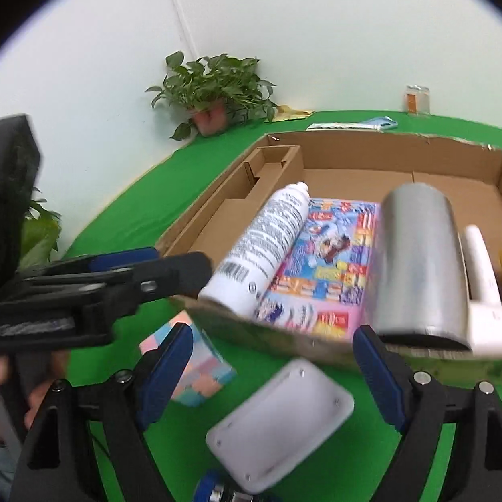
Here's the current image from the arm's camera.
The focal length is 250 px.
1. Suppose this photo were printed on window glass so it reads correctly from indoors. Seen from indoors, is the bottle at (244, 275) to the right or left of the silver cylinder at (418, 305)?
Left
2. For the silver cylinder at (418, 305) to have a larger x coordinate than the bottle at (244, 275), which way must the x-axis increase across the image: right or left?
Right
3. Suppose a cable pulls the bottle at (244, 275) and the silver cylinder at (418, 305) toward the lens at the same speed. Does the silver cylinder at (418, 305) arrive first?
Yes
